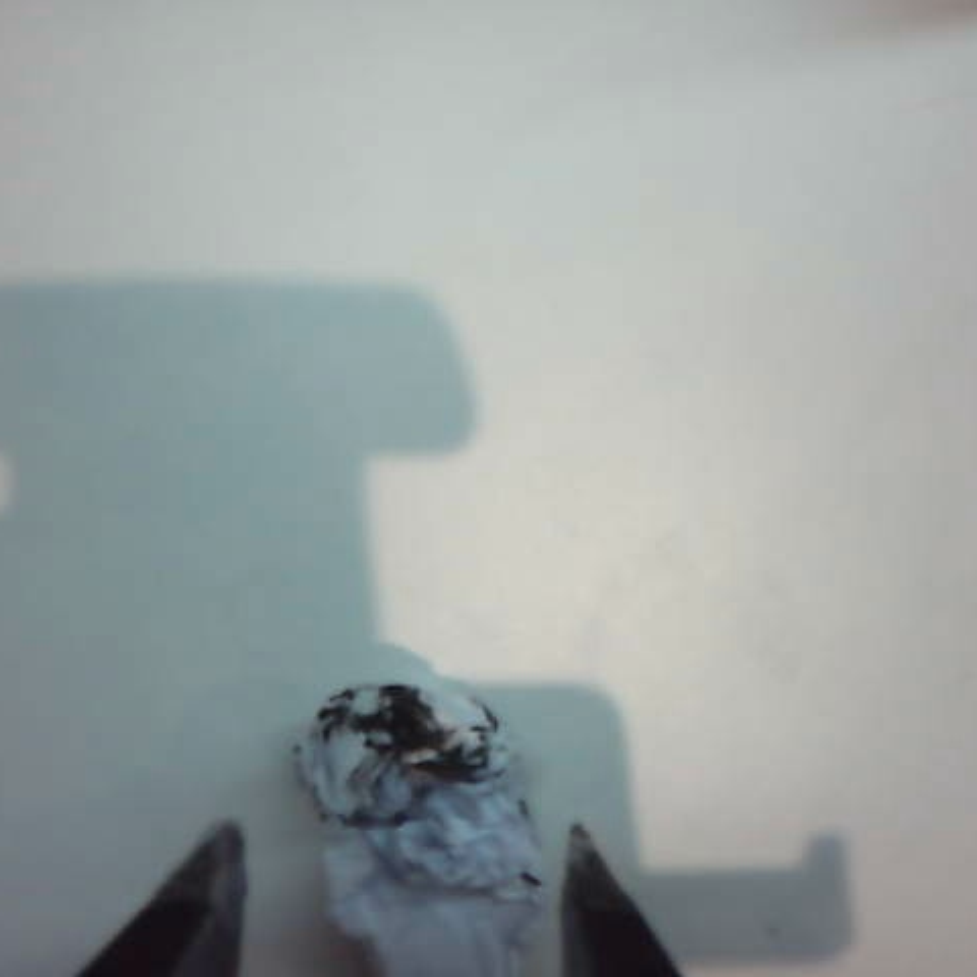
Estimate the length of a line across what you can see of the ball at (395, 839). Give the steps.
Real size ≈ 3.1 cm
Edge pixels: (322, 856), (528, 809)
Apparent size = √((528 - 322)² + (856 - 809)²) = 211 px
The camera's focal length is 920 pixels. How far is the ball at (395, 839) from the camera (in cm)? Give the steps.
Depth = focal length · real size / apparent size = 920 · 3.1 / 211 = 13.5 cm
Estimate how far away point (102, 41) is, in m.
0.15
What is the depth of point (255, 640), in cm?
14.7
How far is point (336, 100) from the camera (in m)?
0.15
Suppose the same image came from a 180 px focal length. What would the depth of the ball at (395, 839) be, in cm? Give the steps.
Depth = focal length · real size / apparent size = 180 · 3.1 / 211 = 2.6 cm
